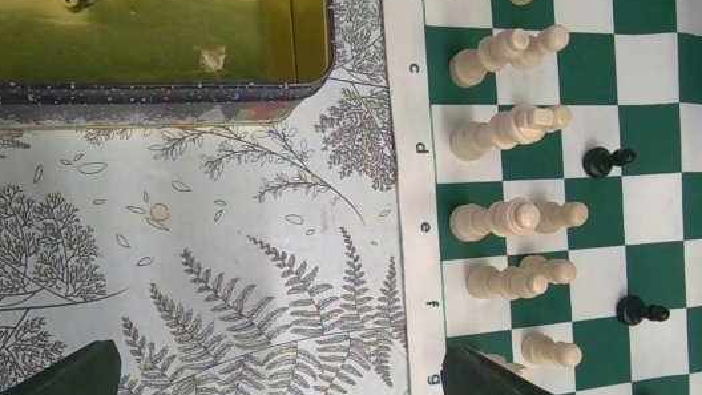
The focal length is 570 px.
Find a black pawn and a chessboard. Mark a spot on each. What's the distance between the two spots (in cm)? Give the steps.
Black pawn: at (634, 311), depth ≈ 29.9 cm
Chessboard: at (685, 81), depth ≈ 30.9 cm
Gap in the image plane ≈ 13.0 cm
Depth gap = 30.9 − 29.9 = 1.0 cm
Distance = √(gap in the image plane² + depth gap²) = √(13.0² + 1.0²) = 13.0 cm
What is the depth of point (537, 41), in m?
0.261
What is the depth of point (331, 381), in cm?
26.2
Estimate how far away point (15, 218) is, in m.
0.225
